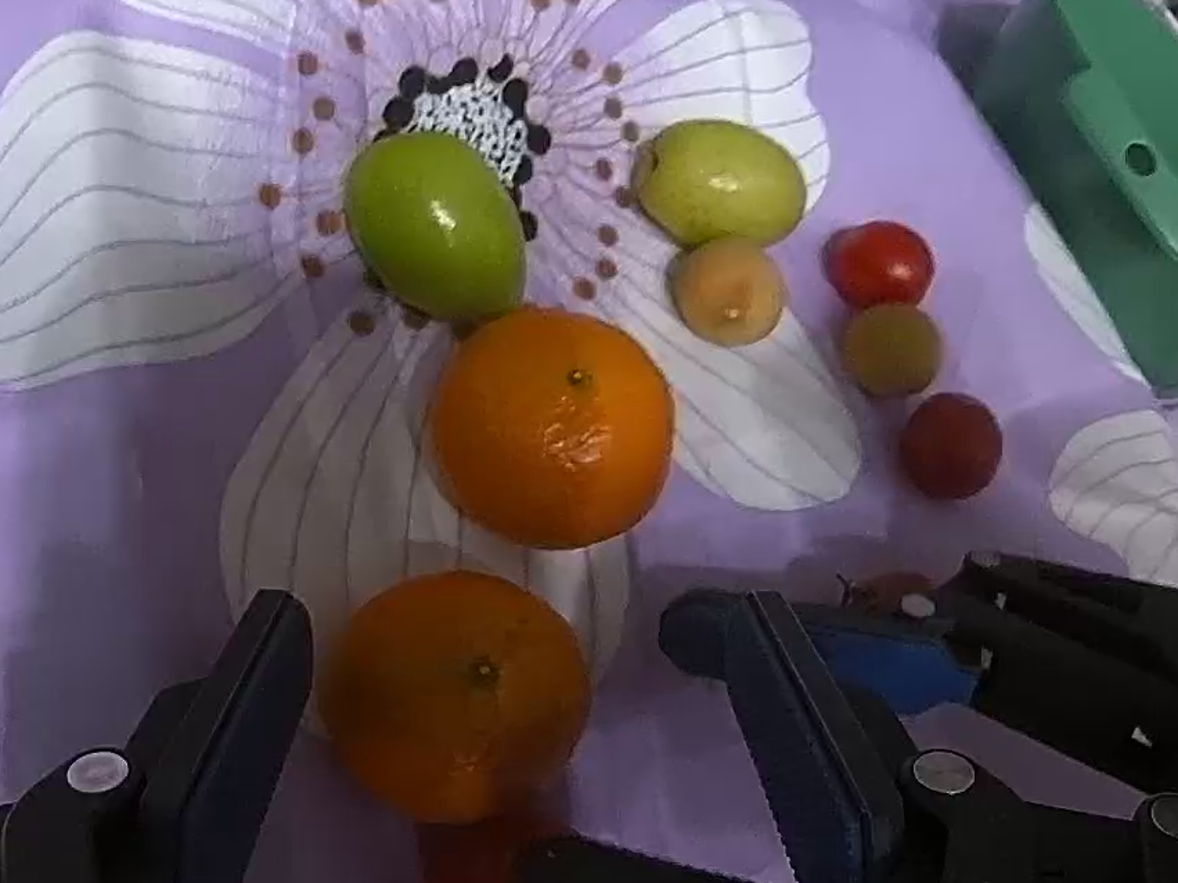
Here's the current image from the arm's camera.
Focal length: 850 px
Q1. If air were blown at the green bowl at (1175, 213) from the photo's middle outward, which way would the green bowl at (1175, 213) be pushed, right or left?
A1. right

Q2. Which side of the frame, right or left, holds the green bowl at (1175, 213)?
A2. right

